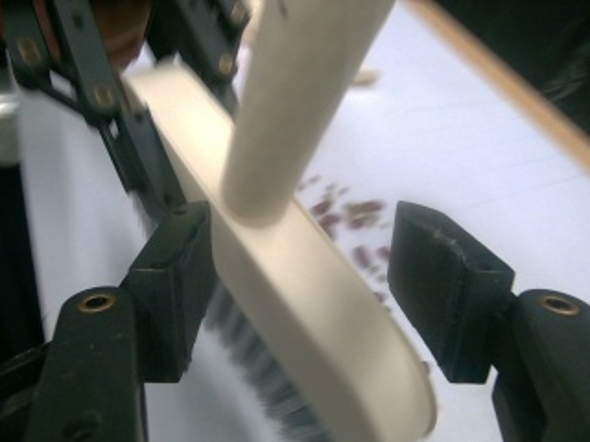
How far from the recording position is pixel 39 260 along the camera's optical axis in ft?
0.686

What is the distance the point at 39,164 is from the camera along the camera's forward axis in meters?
0.245

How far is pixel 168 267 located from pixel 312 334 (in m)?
0.040

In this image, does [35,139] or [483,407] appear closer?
[483,407]

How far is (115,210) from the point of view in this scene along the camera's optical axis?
0.786 feet

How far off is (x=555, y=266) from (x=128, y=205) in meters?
0.309

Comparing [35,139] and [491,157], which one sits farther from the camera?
[491,157]

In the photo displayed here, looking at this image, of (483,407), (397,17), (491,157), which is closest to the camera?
(483,407)

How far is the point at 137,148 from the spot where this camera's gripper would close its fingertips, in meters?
0.066

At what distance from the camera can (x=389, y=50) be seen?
44.1 cm

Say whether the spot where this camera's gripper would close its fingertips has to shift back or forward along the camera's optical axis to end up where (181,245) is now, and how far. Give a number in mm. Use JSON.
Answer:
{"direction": "back", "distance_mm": 37}

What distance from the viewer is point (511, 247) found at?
1.012 feet

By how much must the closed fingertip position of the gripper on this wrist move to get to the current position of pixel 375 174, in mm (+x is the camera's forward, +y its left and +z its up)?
(206, -61, 45)

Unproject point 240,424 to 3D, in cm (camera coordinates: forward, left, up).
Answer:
(19.0, 2.6, -9.8)

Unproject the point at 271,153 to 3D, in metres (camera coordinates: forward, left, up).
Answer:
(0.087, 0.005, 0.015)

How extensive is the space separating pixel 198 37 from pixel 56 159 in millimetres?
152

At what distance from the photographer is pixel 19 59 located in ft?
0.417

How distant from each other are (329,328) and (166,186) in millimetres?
69

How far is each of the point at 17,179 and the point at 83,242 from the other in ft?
0.431

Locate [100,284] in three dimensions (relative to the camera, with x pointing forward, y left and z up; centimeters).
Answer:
(21.1, 10.6, -3.5)

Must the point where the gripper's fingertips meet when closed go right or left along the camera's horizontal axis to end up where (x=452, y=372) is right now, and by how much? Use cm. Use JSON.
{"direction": "right", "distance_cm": 2.8}

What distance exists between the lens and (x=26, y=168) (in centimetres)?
24.0

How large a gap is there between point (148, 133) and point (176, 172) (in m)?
0.019

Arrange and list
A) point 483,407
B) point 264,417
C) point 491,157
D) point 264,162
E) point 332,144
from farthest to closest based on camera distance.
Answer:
point 491,157
point 332,144
point 483,407
point 264,417
point 264,162

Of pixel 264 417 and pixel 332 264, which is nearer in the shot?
pixel 332 264

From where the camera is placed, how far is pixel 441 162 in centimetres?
34.8

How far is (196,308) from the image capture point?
80 mm
